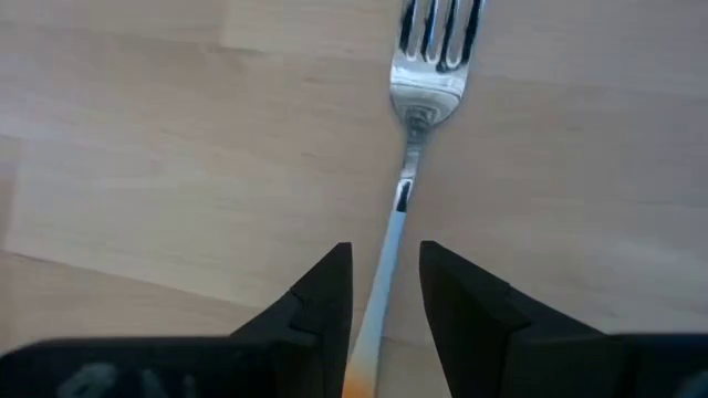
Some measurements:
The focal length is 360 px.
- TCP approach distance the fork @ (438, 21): 1.8 in
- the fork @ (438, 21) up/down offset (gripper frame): Up: 2.8 in
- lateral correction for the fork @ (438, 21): Right
